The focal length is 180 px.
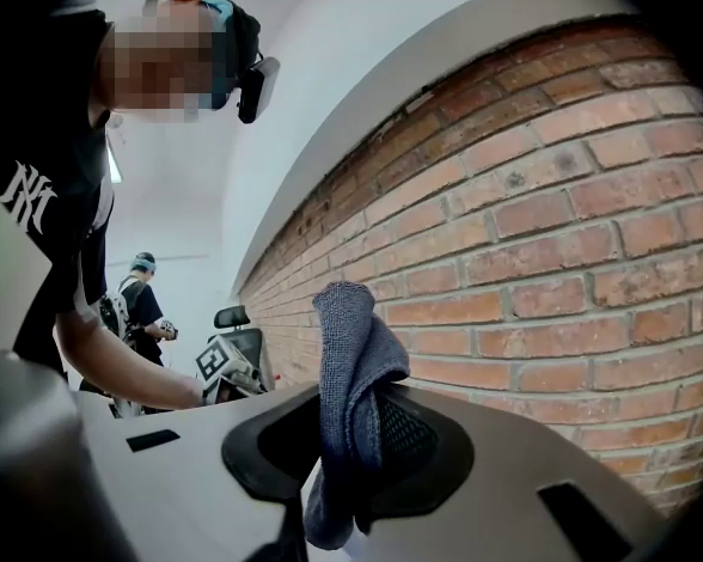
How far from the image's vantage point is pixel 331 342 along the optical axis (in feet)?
0.293

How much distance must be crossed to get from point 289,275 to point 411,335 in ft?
2.136

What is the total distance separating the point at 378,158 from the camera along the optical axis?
1.419ft

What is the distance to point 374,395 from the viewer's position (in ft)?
0.270

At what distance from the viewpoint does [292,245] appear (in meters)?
0.817

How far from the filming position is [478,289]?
0.302 metres

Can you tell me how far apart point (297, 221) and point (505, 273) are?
0.756 m

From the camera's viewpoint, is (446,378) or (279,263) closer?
(446,378)

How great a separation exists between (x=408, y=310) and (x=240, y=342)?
1.400 meters

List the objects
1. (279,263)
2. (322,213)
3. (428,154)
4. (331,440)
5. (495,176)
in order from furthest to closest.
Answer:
(279,263), (322,213), (428,154), (495,176), (331,440)

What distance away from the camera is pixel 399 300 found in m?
0.435

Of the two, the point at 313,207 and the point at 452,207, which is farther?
the point at 313,207

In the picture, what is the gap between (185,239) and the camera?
72.90 inches

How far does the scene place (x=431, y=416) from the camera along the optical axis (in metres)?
0.058

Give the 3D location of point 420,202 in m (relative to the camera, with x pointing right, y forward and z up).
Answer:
(0.151, 0.372, 0.174)

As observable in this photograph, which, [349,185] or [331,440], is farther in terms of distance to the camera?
[349,185]

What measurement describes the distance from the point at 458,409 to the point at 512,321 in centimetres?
31.6

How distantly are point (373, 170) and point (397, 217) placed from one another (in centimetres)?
15.7

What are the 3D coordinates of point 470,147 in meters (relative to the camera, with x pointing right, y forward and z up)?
(0.232, 0.276, 0.265)

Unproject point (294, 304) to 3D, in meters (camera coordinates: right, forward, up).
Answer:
(-0.277, 0.854, -0.112)

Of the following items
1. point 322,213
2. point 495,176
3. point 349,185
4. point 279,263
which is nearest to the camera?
point 495,176

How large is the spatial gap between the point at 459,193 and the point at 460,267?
14.7cm

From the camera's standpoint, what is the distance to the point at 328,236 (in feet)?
2.023
